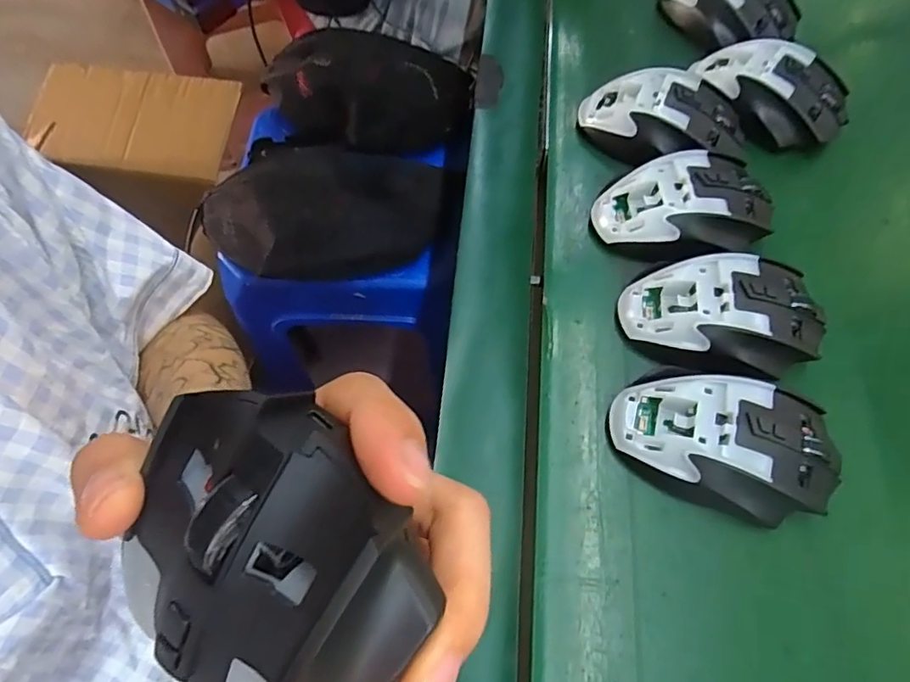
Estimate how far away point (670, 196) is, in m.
0.337
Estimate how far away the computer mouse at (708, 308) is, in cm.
32.1
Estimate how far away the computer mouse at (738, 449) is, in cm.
28.8
